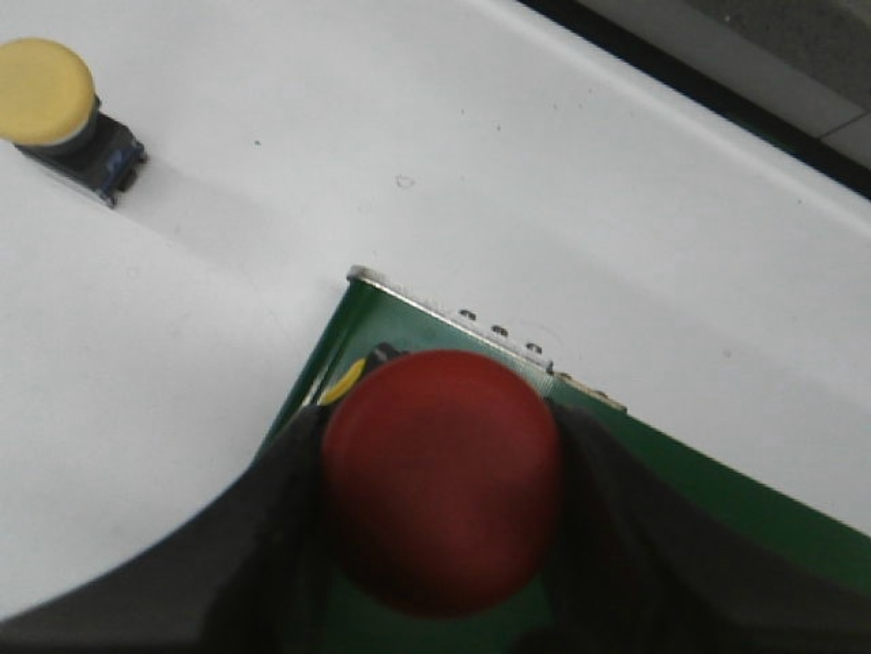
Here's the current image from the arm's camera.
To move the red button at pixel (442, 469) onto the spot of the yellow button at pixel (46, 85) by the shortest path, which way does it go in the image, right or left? left
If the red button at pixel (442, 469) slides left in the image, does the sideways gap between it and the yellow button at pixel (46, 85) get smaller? yes
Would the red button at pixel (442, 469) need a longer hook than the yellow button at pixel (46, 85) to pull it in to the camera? no
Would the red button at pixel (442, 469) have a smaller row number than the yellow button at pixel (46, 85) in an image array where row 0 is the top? no
